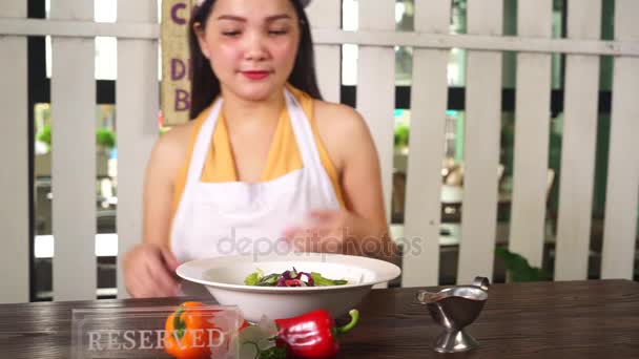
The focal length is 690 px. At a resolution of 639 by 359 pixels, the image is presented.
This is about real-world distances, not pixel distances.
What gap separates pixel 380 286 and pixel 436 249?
27cm

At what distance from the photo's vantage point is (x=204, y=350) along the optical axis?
3.14 feet

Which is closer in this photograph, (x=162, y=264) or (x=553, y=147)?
(x=162, y=264)

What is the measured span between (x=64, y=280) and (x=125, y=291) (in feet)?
0.73

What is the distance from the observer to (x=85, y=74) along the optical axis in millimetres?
2248

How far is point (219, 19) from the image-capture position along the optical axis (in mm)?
2170

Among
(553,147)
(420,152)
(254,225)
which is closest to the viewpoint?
(254,225)

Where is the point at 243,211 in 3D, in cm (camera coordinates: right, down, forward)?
(-25, 10, 221)

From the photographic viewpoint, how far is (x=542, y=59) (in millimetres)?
2717

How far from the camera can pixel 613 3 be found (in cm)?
283

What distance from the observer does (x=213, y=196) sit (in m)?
2.20

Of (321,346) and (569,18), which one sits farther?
(569,18)

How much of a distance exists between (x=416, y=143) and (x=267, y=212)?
0.70 metres

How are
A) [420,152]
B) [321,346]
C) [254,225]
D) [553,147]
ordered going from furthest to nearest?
1. [553,147]
2. [420,152]
3. [254,225]
4. [321,346]

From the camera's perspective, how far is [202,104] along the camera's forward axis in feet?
7.38

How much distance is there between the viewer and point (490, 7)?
2.63m

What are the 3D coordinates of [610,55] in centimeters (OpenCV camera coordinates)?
(118, -51, 279)

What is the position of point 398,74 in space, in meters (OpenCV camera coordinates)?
(0.29, -0.39, 2.54)

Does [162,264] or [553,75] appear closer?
[162,264]

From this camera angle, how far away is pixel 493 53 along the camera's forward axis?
266 centimetres

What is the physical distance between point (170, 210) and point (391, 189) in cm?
81

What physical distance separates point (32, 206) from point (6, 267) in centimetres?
22

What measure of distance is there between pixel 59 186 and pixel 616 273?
2.29 meters
